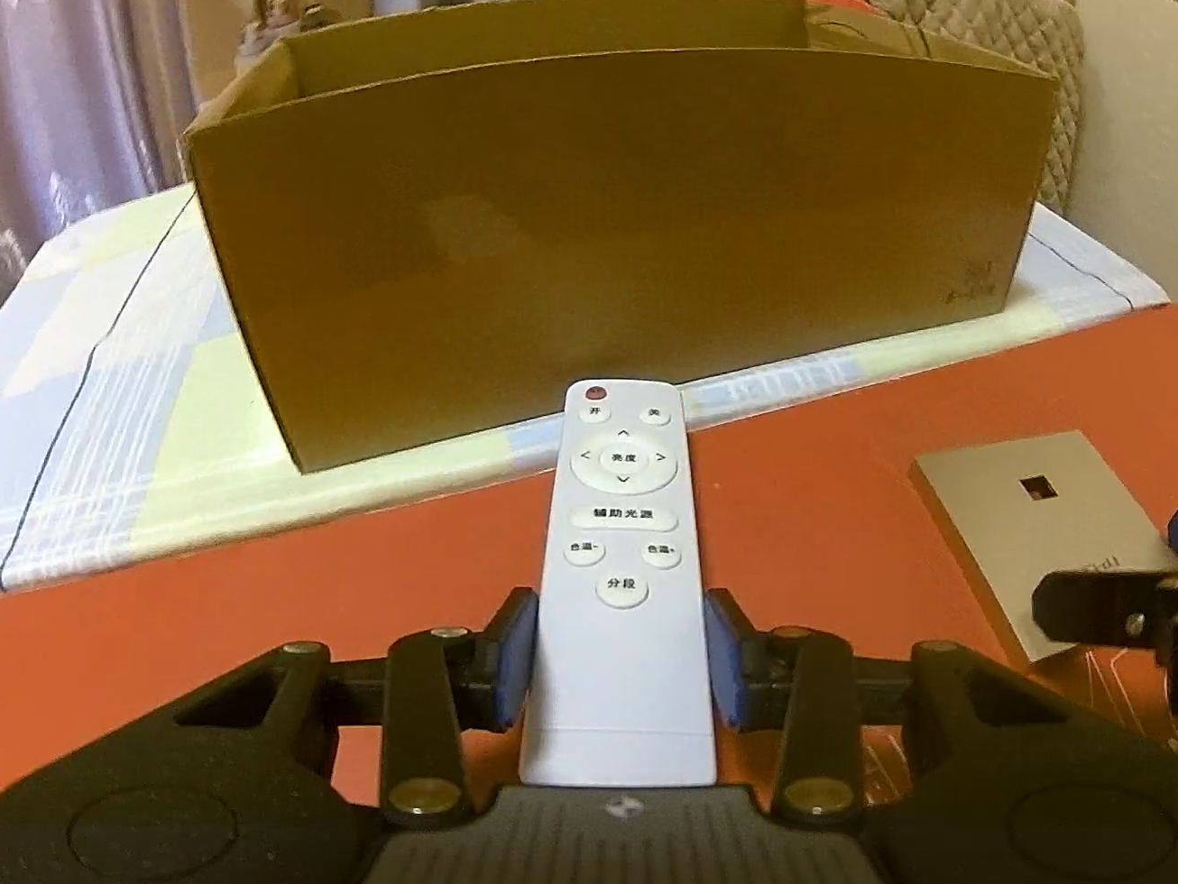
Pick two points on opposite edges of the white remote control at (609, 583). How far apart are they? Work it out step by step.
True size ≈ 3.7 cm
Edge pixels: (541, 583), (702, 583)
Size in pixels = 702 − 541 = 161 px
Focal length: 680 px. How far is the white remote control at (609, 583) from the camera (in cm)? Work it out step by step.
Distance = focal length × true size / size in pixels = 680 × 3.7 / 161 = 15.6 cm
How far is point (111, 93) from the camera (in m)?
0.906
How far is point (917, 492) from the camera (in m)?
0.215
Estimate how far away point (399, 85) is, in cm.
14.9
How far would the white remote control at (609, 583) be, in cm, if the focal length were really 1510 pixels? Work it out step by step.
Distance = focal length × true size / size in pixels = 1510 × 3.7 / 161 = 34.7 cm
